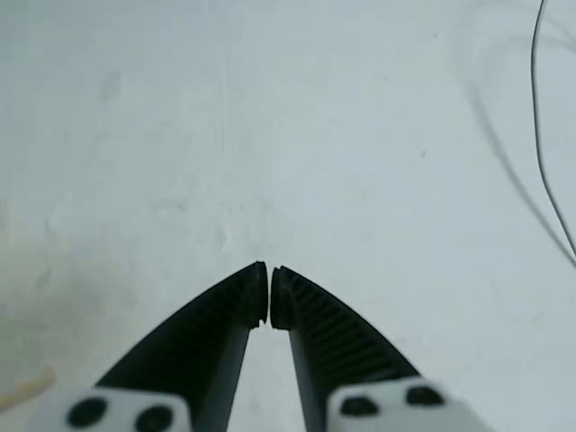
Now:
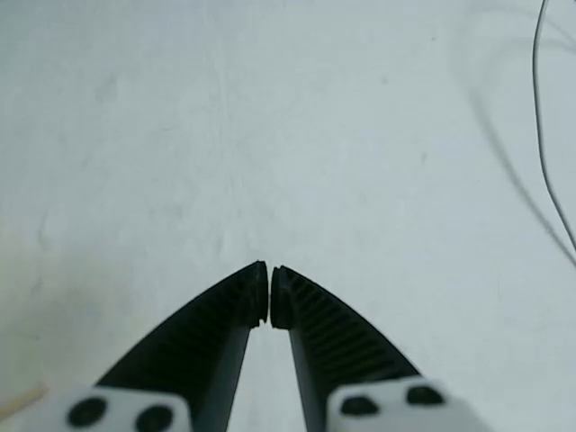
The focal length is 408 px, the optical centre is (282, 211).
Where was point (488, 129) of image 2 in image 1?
[486, 127]
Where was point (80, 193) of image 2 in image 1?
[83, 189]
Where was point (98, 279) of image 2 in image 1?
[101, 274]
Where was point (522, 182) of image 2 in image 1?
[518, 179]
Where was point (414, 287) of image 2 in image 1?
[410, 283]
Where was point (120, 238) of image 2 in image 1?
[122, 234]
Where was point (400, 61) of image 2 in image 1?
[399, 59]
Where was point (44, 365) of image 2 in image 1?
[49, 358]
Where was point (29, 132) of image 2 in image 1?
[32, 129]
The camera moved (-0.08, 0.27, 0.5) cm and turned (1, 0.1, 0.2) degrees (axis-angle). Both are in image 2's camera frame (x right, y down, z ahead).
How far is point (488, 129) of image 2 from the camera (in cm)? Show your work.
Match in image 1: (486, 127)
Lens distortion: small
Without the rotation = (486, 127) rotated by (-1, -0.1, -0.2) degrees = (484, 134)
Disparity in y = 134 − 129 = 5 px, too small to triangulate
Depth ≈ 32.7 cm
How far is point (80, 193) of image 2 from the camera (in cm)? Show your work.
Match in image 1: (83, 189)
Lens distortion: small
Without the rotation = (83, 189) rotated by (-1, -0.1, -0.2) degrees = (82, 197)
Disparity in y = 197 − 193 = 4 px, too small to triangulate
Depth ≈ 26.8 cm
